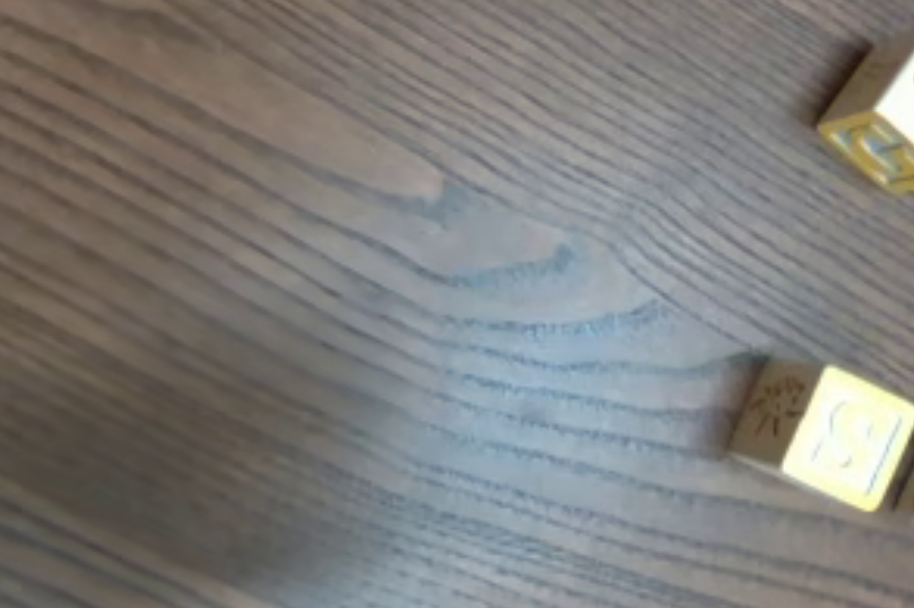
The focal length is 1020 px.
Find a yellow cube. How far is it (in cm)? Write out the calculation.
Pixel: (828, 431)
Edges: (749, 397), (902, 460)
Apparent span = sqrt((902 - 749)^2 + (460 - 397)^2) = 165 px
True span ≈ 4.2 cm
Depth = focal length * true span / apparent span = 1020 * 4.2 / 165 = 26.0 cm
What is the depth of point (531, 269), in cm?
27.6
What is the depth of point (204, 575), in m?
0.266
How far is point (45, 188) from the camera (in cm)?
25.2
